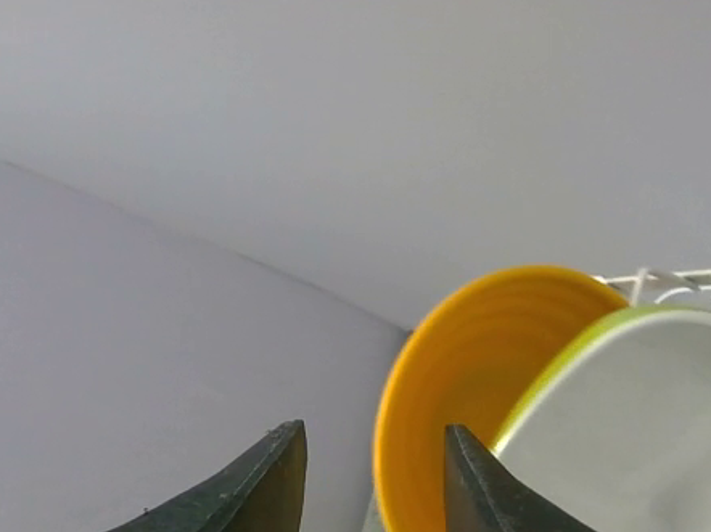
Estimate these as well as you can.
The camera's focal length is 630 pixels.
gripper advance needed to reach the orange bowl near (x=489, y=339) = 7.1 cm
side offset from the gripper to the orange bowl near (x=489, y=339) = 3.9 cm right
